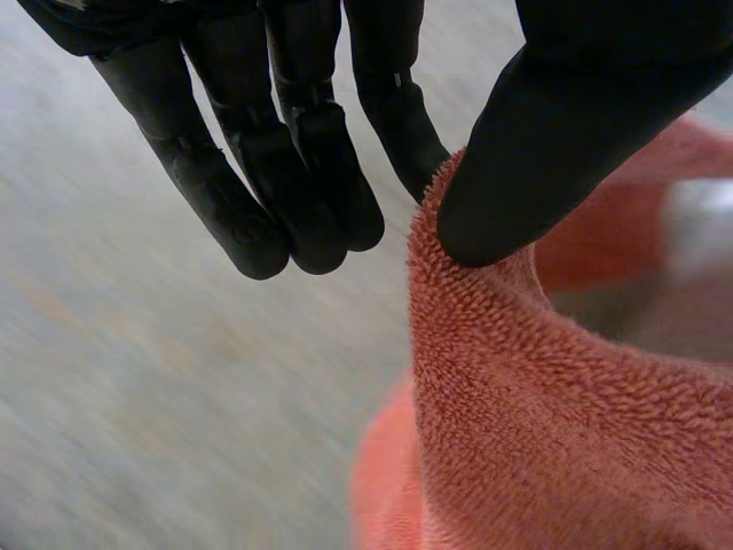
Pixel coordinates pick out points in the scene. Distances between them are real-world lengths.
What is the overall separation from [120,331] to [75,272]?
8.9cm

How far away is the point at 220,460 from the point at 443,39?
0.619m

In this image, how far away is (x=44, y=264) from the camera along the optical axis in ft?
1.722

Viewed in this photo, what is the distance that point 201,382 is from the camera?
0.530m

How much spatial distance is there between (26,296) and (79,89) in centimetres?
25.8

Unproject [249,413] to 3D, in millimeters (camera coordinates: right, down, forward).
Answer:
(-141, 160, 534)

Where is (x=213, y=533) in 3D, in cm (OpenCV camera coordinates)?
(-17.8, 29.5, 51.6)

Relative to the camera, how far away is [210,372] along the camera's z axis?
53.2cm

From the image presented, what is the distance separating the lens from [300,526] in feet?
1.739

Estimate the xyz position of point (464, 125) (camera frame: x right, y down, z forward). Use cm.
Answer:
(13.2, -20.9, 61.1)

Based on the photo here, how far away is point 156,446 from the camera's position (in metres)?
0.517

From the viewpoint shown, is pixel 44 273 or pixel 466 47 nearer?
pixel 44 273

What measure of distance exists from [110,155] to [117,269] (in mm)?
141

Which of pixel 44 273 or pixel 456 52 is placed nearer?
pixel 44 273

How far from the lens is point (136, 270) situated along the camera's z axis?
0.534 meters

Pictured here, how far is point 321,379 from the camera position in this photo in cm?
54.9

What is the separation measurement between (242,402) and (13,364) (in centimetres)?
26.2

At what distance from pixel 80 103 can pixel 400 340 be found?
49.0 centimetres

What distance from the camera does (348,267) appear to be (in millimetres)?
568

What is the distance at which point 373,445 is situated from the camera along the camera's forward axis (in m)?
0.550
